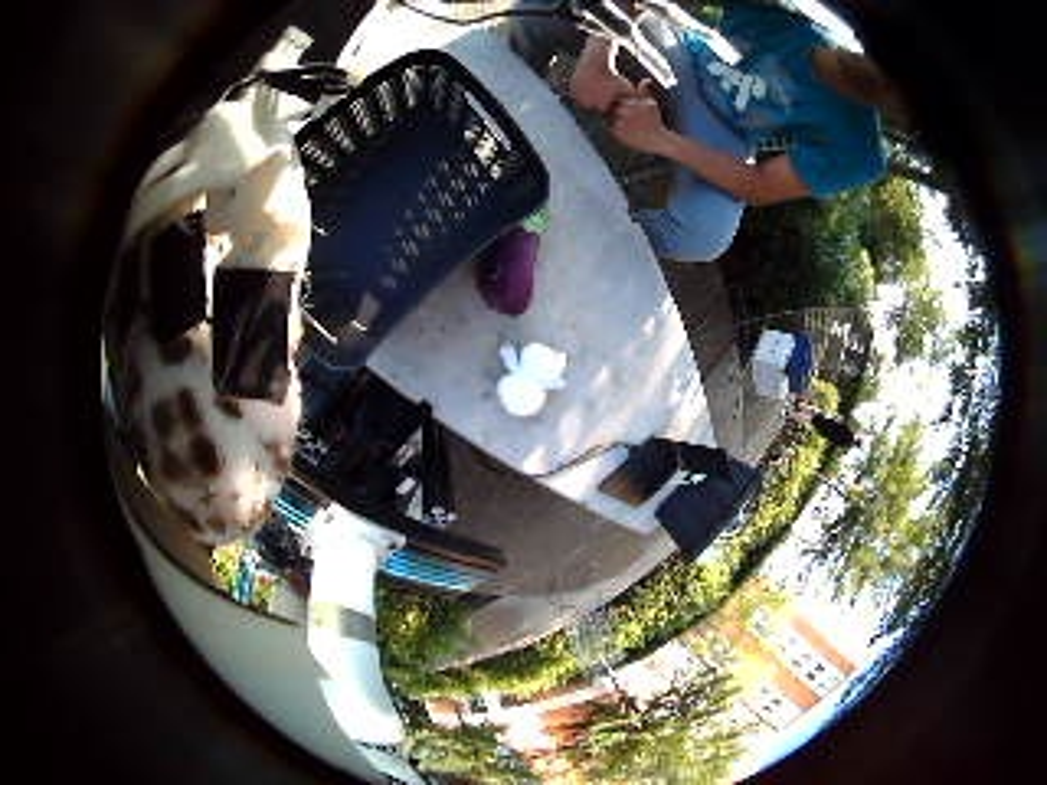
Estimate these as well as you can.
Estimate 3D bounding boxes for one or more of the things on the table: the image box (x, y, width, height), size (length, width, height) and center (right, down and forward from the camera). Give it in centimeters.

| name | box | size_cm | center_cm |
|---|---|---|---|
| white plush toy | [497, 343, 69, 76] | [12.1, 11.6, 7.7] | [1.1, -3.2, 45.6] |

